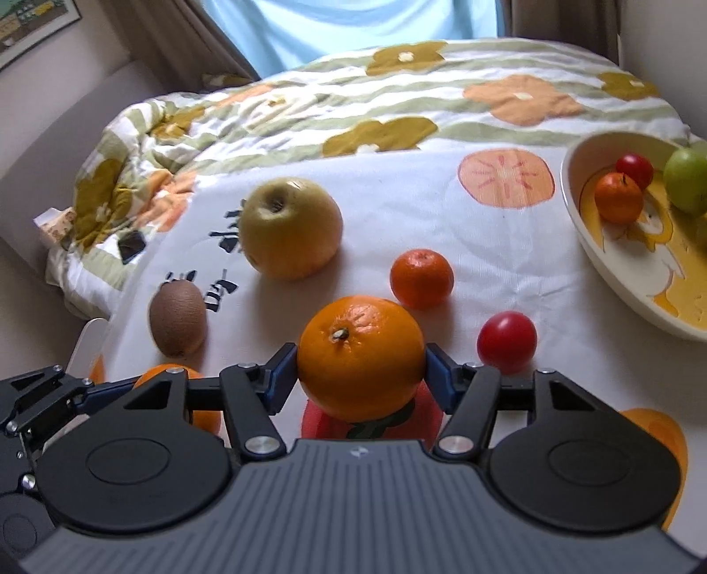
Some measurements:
- If a visual-servo error is the yellow apple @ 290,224's pixel position minus the red cherry tomato @ 507,341's, does the x part of that error point right or left?
= left
- If the picture loses rows of pixels from its bottom, does the yellow apple outlast the red cherry tomato @ 507,341?
= yes
- Were the photo printed and hung upside down on a wall, which of the yellow apple or the red cherry tomato @ 507,341 would be seen nearer the ceiling?
= the red cherry tomato
- Suppose someone mistakenly exchanged the positions of the red cherry tomato @ 507,341 and the yellow apple. Would the red cherry tomato @ 507,341 end up on the left or right of the yellow apple from this camera's view?
= left
